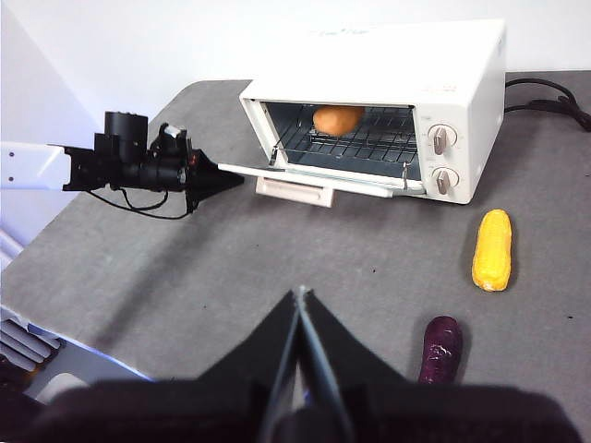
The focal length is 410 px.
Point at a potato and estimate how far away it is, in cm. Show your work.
Position in the image: (335, 120)
Edges: (313, 120), (359, 120)
Apparent span = 359 - 313 = 46 px
True span ≈ 7.0 cm
Distance = focal length · true span / apparent span = 410 · 7.0 / 46 = 62.4 cm
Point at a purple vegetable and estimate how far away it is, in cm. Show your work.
Position in the image: (441, 345)
Edges: (423, 348), (461, 353)
Apparent span = √((461 - 423)² + (353 - 348)²) = 38 px
True span ≈ 4.2 cm
Distance = focal length · true span / apparent span = 410 · 4.2 / 38 = 45.3 cm
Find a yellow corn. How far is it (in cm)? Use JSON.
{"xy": [491, 265], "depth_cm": 52.9}
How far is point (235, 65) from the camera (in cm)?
113.5
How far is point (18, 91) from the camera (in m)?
1.391
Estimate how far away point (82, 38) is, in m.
1.303
